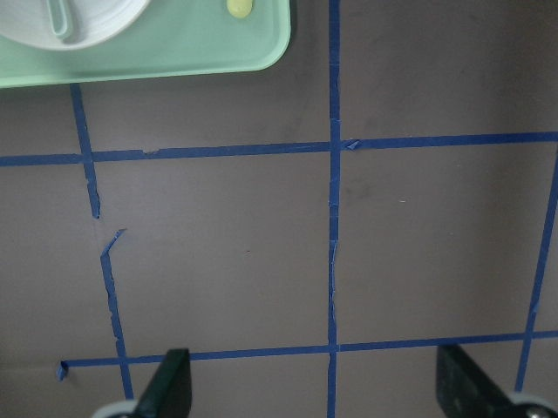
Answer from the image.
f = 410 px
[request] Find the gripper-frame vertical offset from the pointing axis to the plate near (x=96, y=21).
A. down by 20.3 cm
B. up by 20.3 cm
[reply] B
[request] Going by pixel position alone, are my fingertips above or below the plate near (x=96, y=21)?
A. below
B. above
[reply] A
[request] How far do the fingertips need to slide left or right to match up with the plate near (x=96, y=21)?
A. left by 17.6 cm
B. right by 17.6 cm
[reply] A
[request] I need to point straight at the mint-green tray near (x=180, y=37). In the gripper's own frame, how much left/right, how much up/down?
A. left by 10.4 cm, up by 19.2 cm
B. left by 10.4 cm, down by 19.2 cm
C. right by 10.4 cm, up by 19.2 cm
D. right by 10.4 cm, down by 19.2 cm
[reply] A
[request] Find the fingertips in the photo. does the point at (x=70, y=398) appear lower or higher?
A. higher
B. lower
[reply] B
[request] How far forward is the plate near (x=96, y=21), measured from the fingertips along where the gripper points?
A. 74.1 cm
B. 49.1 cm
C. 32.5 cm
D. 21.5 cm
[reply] D
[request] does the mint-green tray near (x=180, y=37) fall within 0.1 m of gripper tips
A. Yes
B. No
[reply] B
